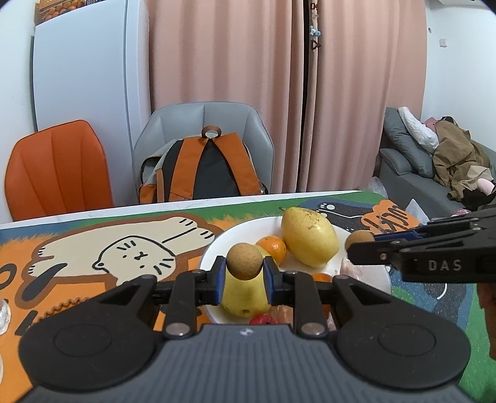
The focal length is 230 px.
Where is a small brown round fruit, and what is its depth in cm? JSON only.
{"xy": [244, 260], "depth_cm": 14.6}
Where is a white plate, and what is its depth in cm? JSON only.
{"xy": [214, 248], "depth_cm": 25.3}
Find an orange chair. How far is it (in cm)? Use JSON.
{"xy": [59, 167], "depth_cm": 69.9}
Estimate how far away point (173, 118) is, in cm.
74.1
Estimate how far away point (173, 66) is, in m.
1.146
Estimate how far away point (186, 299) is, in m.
0.079
